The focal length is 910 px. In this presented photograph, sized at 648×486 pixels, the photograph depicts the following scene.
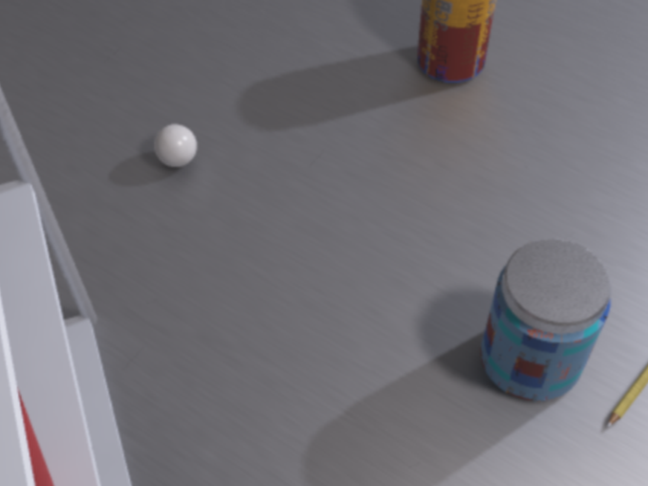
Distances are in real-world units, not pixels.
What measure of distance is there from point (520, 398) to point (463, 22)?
394 mm

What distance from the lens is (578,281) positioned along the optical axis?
701 millimetres

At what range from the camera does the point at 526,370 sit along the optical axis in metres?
0.73

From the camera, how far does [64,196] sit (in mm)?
923

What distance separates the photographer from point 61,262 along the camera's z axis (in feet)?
2.46

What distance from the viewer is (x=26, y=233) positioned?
0.64 metres

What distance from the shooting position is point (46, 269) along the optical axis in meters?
0.62

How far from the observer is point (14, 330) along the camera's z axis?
1.943ft

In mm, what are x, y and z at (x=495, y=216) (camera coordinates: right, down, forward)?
(169, -26, 898)

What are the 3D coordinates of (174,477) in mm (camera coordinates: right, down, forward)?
(-123, 194, 740)

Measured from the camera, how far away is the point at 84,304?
80.3 cm

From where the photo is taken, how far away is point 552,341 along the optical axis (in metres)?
0.69

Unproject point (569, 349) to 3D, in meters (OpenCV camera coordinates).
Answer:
(0.189, 0.082, 0.701)
